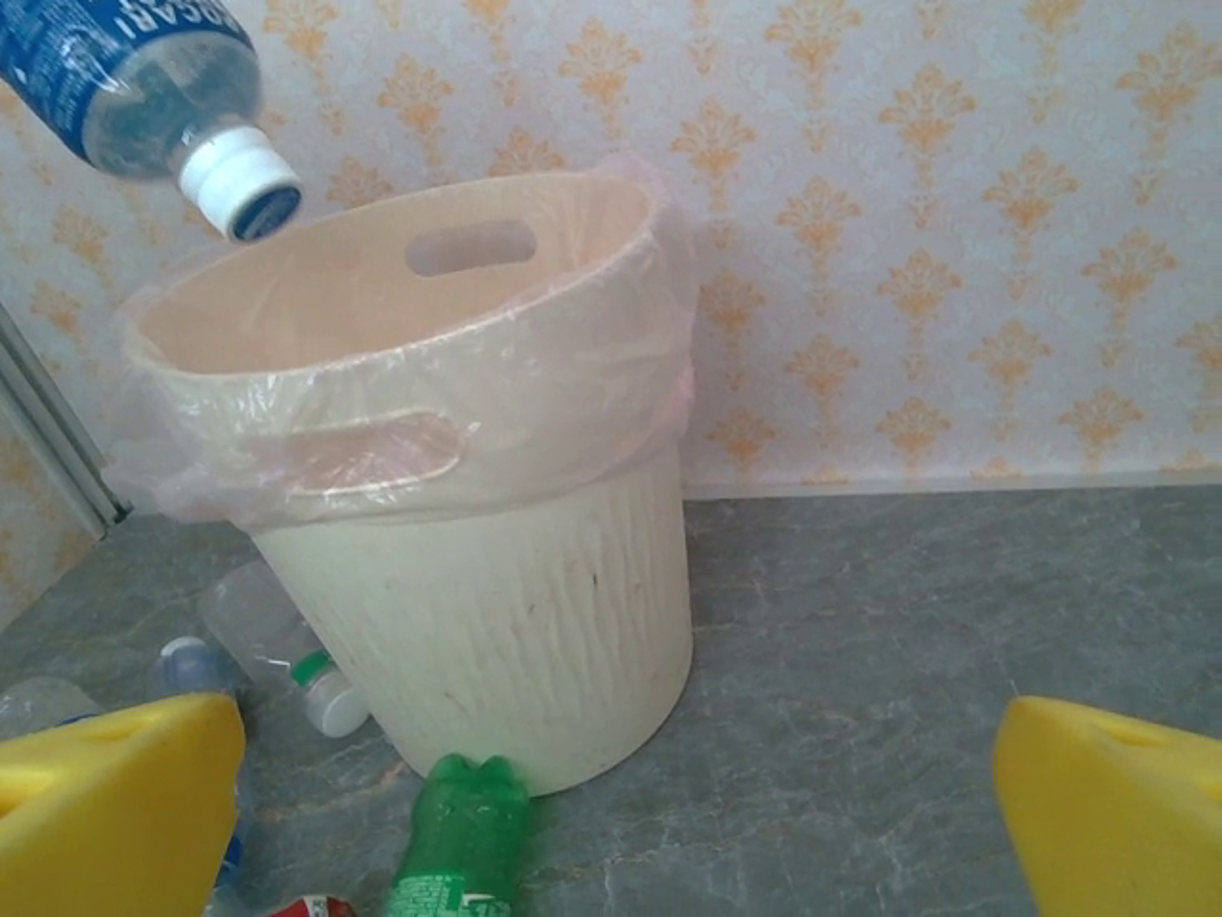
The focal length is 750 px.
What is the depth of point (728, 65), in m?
0.503
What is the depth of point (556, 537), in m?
0.335
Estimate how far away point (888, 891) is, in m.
0.364
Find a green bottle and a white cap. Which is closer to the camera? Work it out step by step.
Green bottle: pixel (468, 812), depth ≈ 38.0 cm
White cap: pixel (239, 182), depth ≈ 22.3 cm
Depths: 22.3 < 38.0
Closer: white cap
